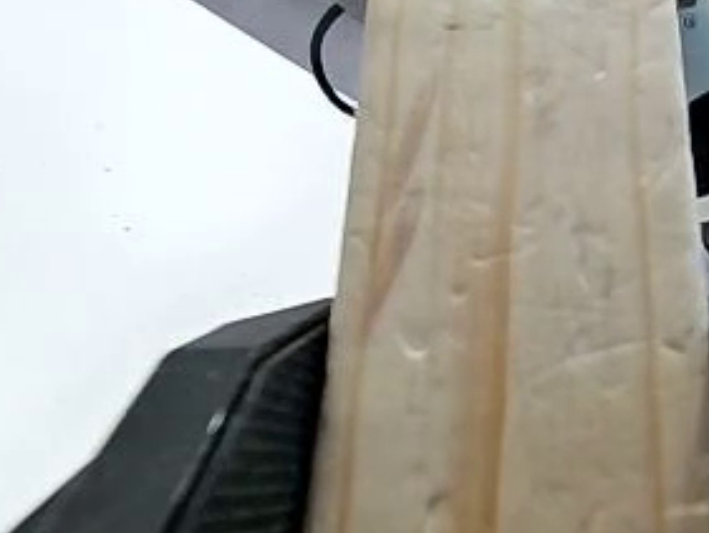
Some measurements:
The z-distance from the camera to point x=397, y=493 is 7.3 cm.
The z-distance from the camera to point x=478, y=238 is 8.2 cm.
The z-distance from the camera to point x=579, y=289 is 7.8 cm.
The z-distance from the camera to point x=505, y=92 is 8.9 cm.
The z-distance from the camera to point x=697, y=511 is 6.7 cm.
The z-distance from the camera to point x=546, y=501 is 7.0 cm.
